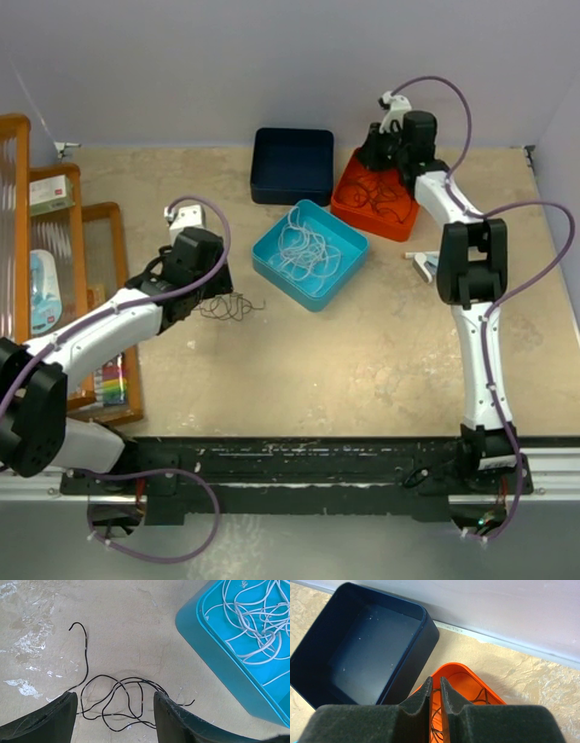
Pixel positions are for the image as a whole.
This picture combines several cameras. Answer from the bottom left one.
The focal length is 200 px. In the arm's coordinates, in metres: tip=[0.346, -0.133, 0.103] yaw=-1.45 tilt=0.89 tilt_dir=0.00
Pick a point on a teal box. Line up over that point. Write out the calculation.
Teal box: at (222, 670)
Going straight down, the gripper lands at: (106, 687)
Error right in the picture: about 0.133 m
Error up in the picture: about 0.020 m
Picture right, in the arm's axes = (cos(yaw), sin(yaw)) = (cos(-1.45), sin(-1.45)) = (0.121, -0.993)
Picture up, in the arm's axes = (-sin(yaw), cos(yaw)) = (0.993, 0.121)
Move = error right * picture right + error up * picture up = 0.133 * (0.121, -0.993) + 0.020 * (0.993, 0.121) = (0.036, -0.130) m
New position = tip + move = (0.346, -0.133) + (0.036, -0.130) = (0.382, -0.263) m
Distance to move = sqrt(0.036^2 + (-0.130)^2) = 0.135 m
Lined up before the move (within 0.02 m)? 0.135 >= 0.02, so no
